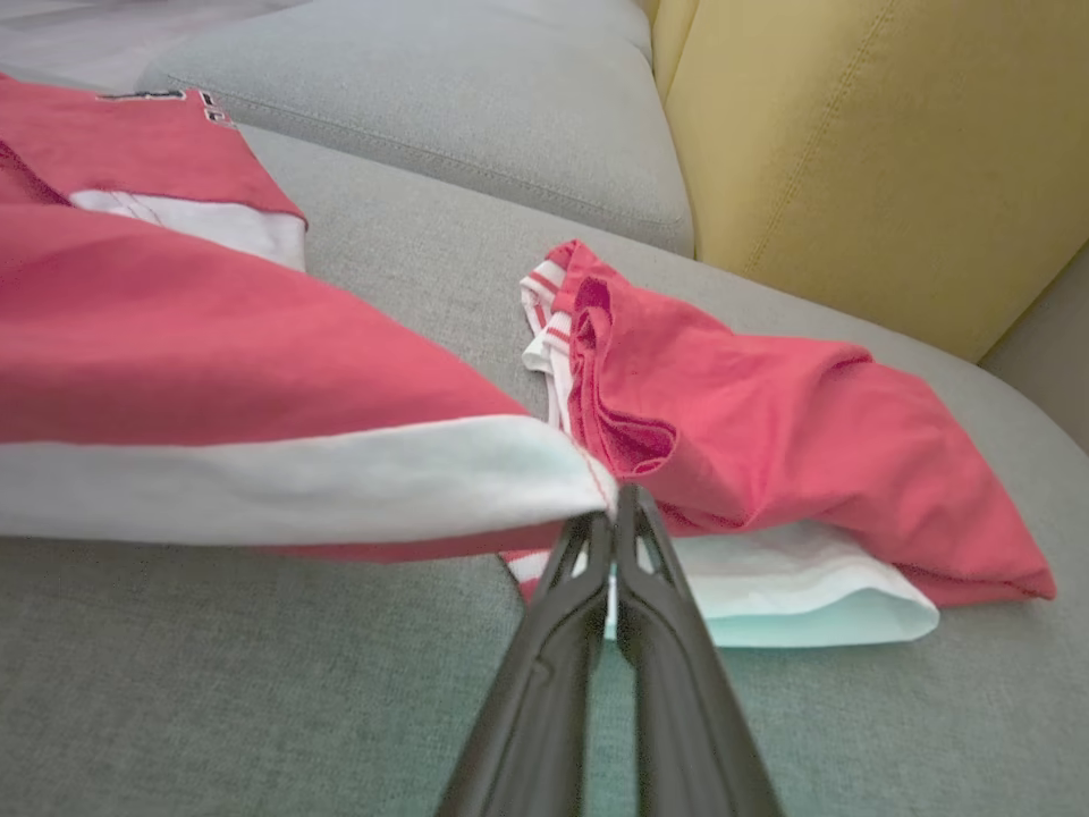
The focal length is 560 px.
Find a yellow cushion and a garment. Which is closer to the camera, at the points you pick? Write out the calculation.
Yellow cushion: pixel (918, 137), depth ~ 43.8 cm
Garment: pixel (771, 432), depth ~ 19.1 cm
Compare the depths: 19.1 < 43.8
Closer to the camera: garment
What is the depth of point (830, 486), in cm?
17.2
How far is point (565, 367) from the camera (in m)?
0.214
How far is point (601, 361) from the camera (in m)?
0.190
